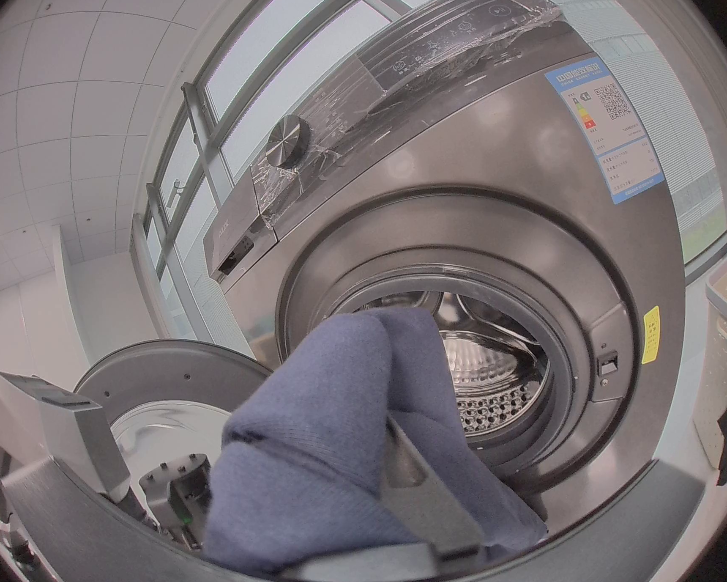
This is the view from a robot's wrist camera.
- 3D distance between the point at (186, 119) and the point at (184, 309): 76.8 inches
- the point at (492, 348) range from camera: 18.1 inches
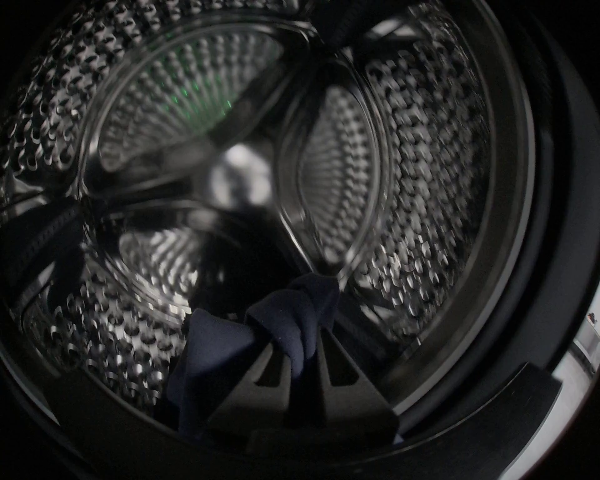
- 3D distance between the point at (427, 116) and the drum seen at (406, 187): 4.5 inches
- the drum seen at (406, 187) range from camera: 8.9 inches
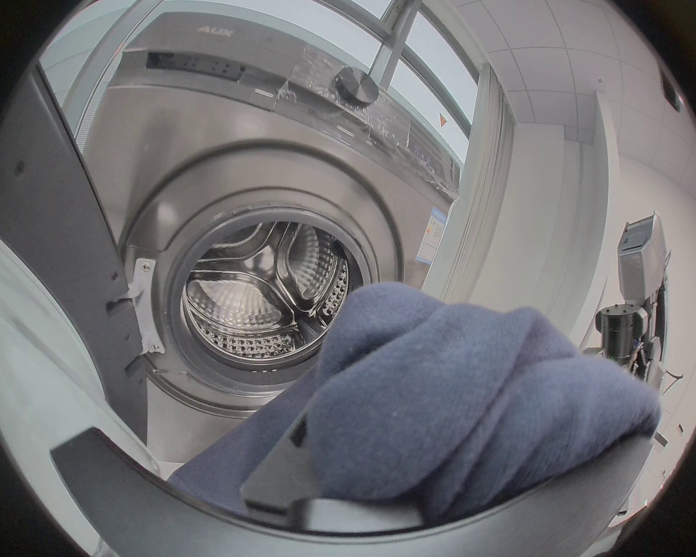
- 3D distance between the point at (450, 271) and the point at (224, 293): 61.1 inches
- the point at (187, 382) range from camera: 8.4 inches
